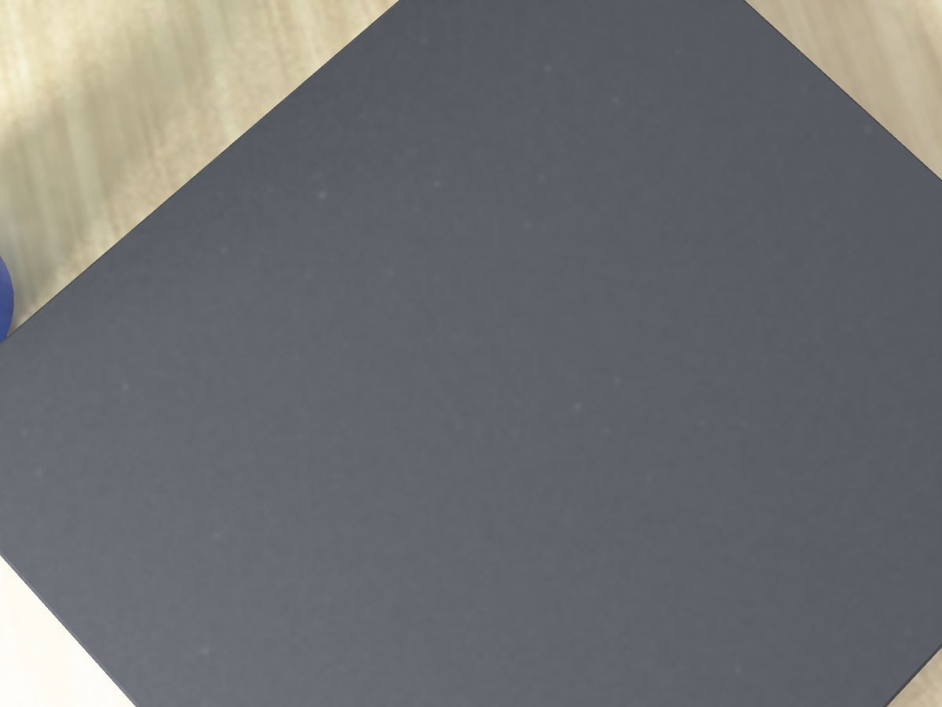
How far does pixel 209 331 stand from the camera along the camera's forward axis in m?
0.339

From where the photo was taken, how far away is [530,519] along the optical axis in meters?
0.330

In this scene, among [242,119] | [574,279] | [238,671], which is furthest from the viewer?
[242,119]

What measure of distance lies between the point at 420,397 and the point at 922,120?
0.573 feet

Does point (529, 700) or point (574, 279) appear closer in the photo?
point (529, 700)

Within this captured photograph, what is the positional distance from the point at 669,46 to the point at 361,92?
7.4 cm

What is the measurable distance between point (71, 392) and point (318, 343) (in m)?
0.055

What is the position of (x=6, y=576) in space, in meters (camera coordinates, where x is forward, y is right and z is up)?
(0.380, -0.116, -0.056)

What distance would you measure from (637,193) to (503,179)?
0.101ft

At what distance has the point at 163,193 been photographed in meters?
0.407

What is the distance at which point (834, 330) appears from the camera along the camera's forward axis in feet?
1.124

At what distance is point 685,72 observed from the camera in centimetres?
35.8

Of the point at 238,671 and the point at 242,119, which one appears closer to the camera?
the point at 238,671

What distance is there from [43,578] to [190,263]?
0.249ft

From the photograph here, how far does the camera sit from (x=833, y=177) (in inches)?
13.85

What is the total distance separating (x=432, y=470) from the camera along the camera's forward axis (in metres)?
0.332

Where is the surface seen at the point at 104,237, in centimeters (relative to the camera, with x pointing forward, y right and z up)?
(40.3, -9.7, 3.1)

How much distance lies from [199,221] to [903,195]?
0.532 feet

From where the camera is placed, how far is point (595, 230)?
34.7 centimetres

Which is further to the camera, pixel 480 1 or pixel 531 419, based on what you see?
pixel 480 1

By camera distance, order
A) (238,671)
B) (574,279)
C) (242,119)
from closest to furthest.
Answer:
(238,671), (574,279), (242,119)

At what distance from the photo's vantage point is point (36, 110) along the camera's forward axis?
412mm

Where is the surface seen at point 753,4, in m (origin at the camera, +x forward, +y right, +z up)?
(0.425, 0.079, 0.098)
